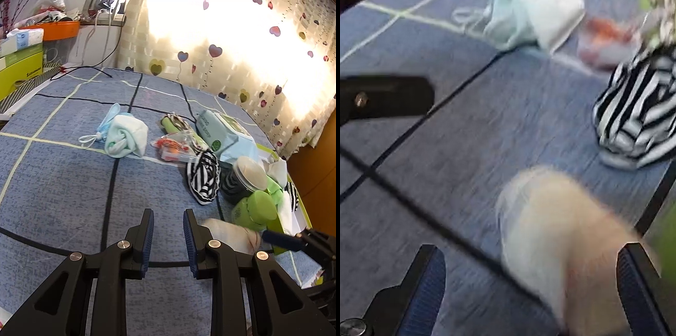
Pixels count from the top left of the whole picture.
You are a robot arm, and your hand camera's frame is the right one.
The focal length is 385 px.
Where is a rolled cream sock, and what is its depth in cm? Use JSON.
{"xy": [567, 247], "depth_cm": 14.7}
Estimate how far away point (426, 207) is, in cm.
21.7
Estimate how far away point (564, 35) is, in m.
0.299
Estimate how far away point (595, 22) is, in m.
0.261
